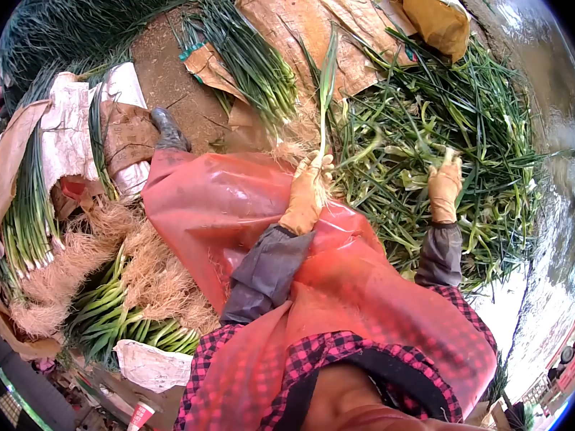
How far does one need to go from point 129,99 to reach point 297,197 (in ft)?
2.67

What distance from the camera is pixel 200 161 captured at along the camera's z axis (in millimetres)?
423

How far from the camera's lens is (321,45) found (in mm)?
554

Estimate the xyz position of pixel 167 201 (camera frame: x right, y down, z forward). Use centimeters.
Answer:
(-23.1, -2.8, 38.1)

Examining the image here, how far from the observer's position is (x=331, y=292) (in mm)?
336

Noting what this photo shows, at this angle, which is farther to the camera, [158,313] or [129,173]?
[129,173]

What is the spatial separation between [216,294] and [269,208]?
8.31 inches

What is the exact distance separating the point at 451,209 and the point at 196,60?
924mm

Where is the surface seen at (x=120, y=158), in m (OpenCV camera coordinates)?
(-0.523, -0.183, 0.532)

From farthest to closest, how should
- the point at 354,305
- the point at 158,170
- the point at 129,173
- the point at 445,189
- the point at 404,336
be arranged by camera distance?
1. the point at 129,173
2. the point at 158,170
3. the point at 445,189
4. the point at 354,305
5. the point at 404,336

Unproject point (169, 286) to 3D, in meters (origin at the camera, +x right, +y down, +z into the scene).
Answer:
(-0.263, 0.160, 0.425)

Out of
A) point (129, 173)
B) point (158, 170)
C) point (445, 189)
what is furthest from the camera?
point (129, 173)

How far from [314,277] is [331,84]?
463mm

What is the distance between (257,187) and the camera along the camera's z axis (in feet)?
1.36

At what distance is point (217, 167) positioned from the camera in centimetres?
40.8

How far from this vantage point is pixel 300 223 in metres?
0.37

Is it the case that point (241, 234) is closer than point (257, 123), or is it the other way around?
point (241, 234)

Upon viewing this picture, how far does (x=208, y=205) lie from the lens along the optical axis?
38.9 centimetres

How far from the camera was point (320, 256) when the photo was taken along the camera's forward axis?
15.39 inches

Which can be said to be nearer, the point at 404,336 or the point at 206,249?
the point at 404,336

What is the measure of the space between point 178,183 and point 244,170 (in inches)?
5.32

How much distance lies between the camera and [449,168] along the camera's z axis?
38.1 centimetres

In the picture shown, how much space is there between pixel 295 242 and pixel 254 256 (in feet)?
0.23
